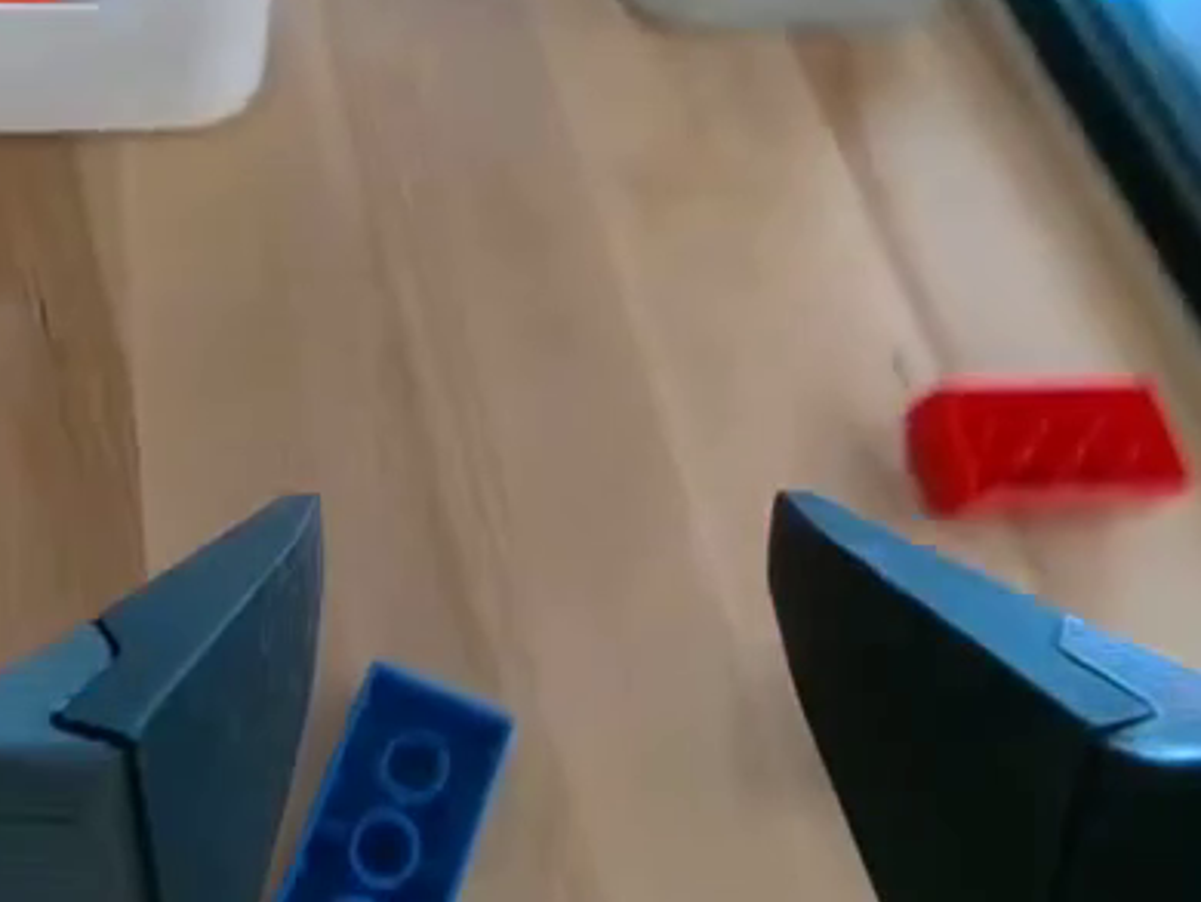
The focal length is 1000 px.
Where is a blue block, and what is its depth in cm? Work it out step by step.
Pixel: (380, 792)
Opposite edges: (324, 784), (473, 842)
Size in pixels = √((473 − 324)² + (842 − 784)²) = 160 px
Physical size ≈ 3.1 cm
Depth = focal length × physical size / size in pixels = 1000 × 3.1 / 160 = 19.4 cm
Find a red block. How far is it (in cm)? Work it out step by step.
Pixel: (1045, 447)
Opposite edges: (906, 450), (1177, 445)
Size in pixels = √((1177 − 906)² + (450 − 445)²) = 271 px
Physical size ≈ 6.8 cm
Depth = focal length × physical size / size in pixels = 1000 × 6.8 / 271 = 25.1 cm
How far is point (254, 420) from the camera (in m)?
0.252
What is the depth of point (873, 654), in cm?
8.3
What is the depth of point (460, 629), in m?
0.236
